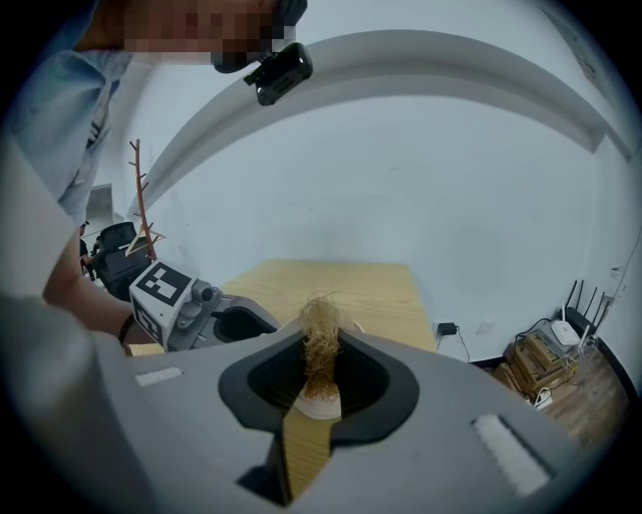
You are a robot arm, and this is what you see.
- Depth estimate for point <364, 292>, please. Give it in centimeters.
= 36.6
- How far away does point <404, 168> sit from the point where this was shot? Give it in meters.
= 0.411
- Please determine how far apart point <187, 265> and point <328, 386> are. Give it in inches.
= 59.9
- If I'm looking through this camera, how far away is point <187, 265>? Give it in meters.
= 1.054
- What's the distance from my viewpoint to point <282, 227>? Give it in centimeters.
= 62.2
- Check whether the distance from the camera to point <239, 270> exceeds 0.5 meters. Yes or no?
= yes
